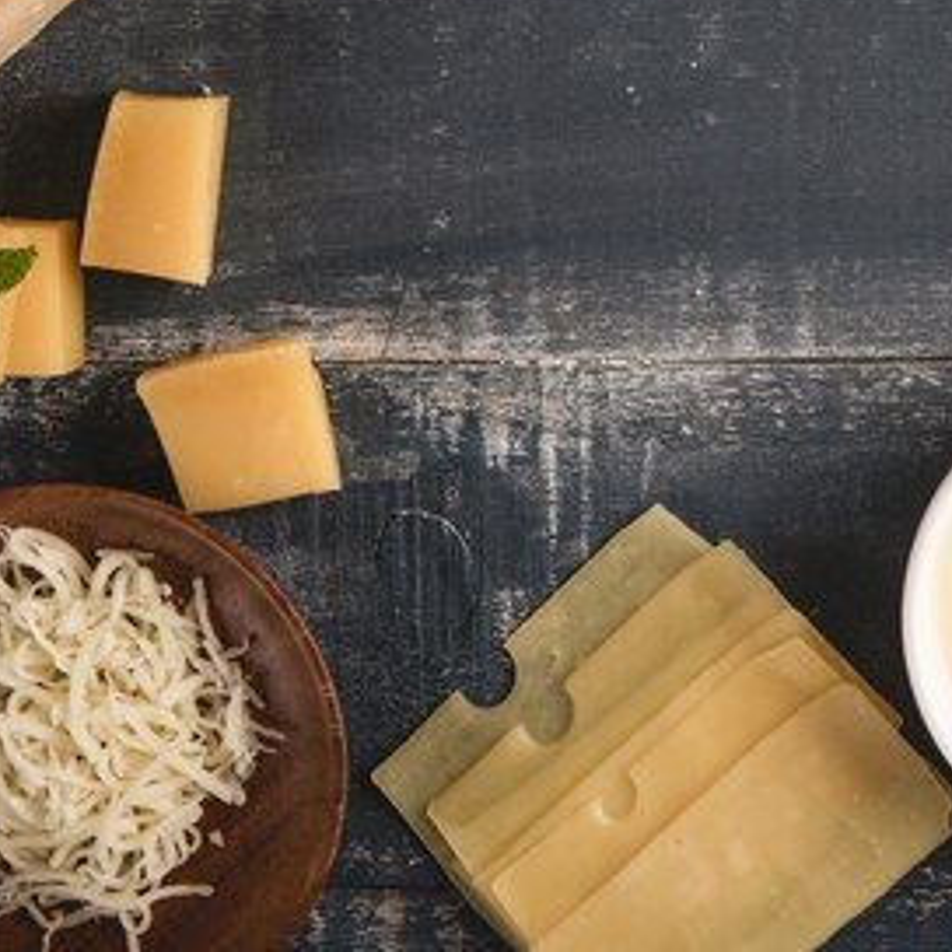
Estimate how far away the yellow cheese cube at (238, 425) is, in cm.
63.2
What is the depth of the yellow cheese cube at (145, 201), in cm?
62.9
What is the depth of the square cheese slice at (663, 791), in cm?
63.3
